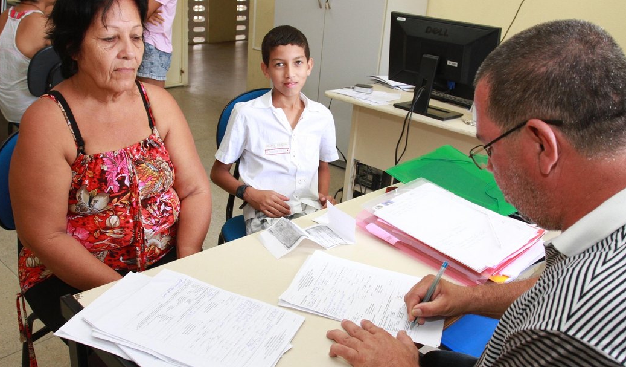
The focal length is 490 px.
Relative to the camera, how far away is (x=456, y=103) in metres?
2.70

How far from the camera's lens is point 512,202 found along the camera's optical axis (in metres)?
0.91

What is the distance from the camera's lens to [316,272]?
1185 mm

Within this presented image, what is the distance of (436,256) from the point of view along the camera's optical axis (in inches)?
50.7

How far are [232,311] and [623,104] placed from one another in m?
0.79

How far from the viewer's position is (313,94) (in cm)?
399

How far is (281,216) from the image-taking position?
1764mm

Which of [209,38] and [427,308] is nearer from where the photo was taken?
[427,308]

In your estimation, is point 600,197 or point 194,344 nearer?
point 600,197

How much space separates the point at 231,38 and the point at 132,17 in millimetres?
7790

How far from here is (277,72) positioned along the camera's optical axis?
186 cm

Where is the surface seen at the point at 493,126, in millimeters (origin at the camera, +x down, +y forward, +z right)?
(-102, 873, 322)

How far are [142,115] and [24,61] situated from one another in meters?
1.65

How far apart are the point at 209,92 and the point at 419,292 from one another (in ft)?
16.4

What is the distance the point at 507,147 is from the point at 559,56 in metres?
0.17

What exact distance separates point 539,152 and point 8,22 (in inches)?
112

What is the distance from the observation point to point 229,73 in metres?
6.63

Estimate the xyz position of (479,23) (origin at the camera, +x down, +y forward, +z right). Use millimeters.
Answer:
(-1134, 3474, 1180)

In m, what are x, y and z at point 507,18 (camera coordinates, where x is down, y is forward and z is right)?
(-1.12, 3.33, 1.32)

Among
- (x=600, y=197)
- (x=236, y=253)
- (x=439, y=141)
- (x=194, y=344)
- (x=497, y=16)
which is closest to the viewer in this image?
(x=600, y=197)

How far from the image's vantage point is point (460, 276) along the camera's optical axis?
1.25 meters

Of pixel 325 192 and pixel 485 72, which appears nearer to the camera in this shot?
pixel 485 72

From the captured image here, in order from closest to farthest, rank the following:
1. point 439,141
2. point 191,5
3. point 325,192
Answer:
point 325,192 → point 439,141 → point 191,5
